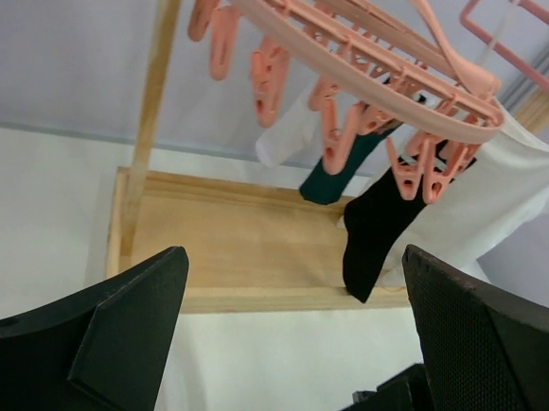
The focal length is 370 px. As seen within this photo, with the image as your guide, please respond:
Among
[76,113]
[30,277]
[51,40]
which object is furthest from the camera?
[76,113]

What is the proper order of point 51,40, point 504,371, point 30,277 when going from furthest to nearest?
point 51,40 → point 30,277 → point 504,371

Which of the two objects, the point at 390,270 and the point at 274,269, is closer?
the point at 274,269

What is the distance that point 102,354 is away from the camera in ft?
0.294

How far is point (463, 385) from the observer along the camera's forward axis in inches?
3.61

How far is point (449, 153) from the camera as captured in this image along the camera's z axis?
13.34 inches

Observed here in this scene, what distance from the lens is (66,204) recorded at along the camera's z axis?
0.591 meters

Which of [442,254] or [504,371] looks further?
[442,254]

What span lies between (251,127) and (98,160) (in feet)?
1.004

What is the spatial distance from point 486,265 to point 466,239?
16.26 inches

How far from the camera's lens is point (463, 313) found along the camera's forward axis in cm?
9.1

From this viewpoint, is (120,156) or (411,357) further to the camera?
(120,156)

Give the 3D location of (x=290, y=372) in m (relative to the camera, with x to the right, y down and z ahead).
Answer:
(0.023, 0.245, 0.537)

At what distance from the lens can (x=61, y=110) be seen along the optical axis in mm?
675

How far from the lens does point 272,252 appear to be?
672mm

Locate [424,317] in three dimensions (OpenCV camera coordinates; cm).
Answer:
(5.0, 3.8, 12.1)

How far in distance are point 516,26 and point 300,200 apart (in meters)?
0.579

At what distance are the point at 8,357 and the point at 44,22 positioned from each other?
657mm

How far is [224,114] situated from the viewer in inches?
29.92

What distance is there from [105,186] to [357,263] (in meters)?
0.441

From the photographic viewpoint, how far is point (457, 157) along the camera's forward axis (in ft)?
1.093

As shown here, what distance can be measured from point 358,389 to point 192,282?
0.302 meters

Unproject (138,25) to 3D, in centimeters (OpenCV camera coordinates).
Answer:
(-21.6, -28.7, 59.5)
